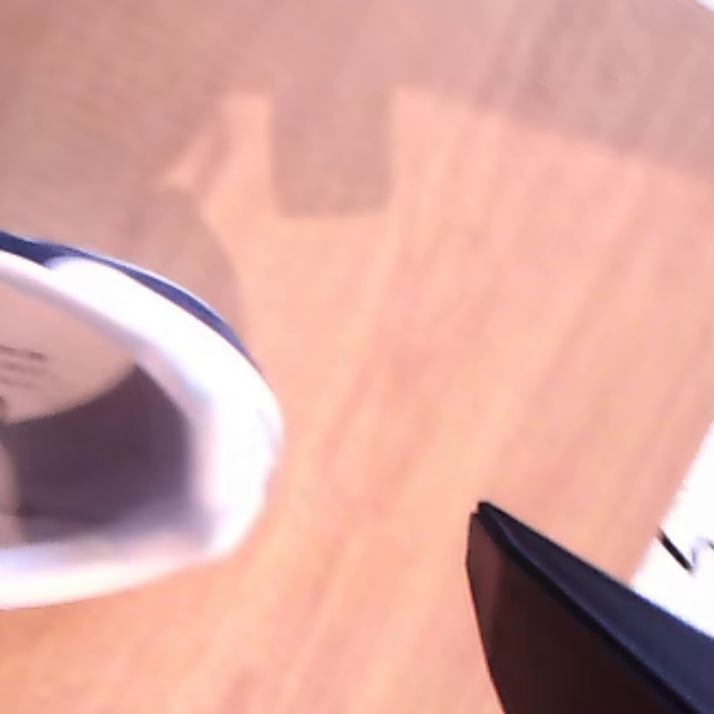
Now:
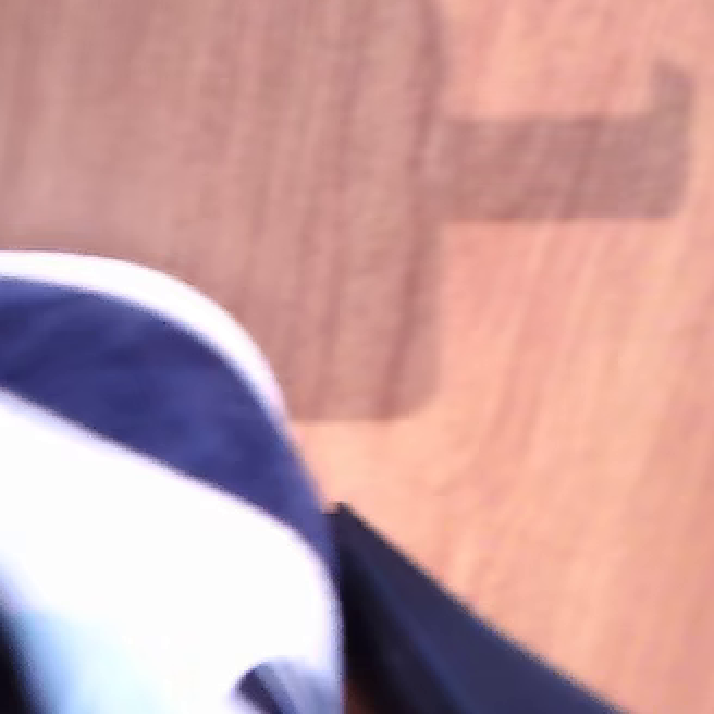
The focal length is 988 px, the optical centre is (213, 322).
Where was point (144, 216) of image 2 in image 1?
[246, 294]
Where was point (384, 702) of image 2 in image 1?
on the gripper
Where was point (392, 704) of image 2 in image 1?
on the gripper
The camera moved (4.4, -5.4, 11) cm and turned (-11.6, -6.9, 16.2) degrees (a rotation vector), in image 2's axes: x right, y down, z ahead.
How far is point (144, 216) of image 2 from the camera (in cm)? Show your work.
Match in image 1: (246, 294)
Lens distortion: small
Without the rotation = (246, 294) rotated by (11.6, 6.9, -16.2) degrees = (329, 65)
Disparity in x = 329 − 144 = 185 px
Pixels from centre = 329 − 213 = 116 px
Depth = (focal length × move right − pixels from centre × move ahead) ÷ disparity = (988 × 4.4 − 116 × 11) ÷ 185 = (4347.2 − 1276) ÷ 185 = 3071.2 ÷ 185 = 16.6 cm
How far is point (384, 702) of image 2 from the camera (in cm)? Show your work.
Match in image 1: it moves with the camera, so can't triangulate
Depth ≈ 10.1 cm
